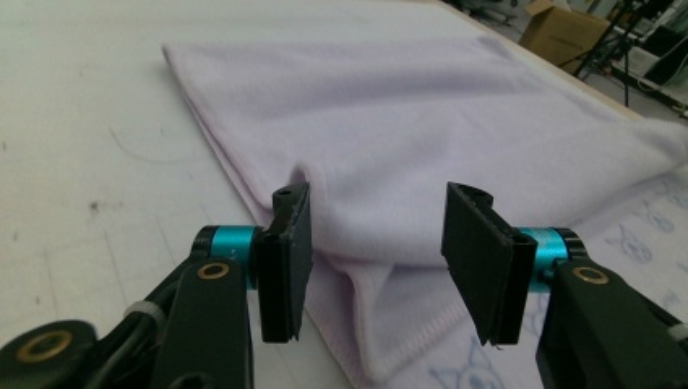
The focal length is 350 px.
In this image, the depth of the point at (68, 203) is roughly 149 millimeters.
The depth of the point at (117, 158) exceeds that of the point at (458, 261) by 77 millimeters.
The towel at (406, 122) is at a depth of 257 millimeters.
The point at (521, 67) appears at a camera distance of 397 millimeters.
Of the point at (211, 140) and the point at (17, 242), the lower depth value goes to the point at (17, 242).
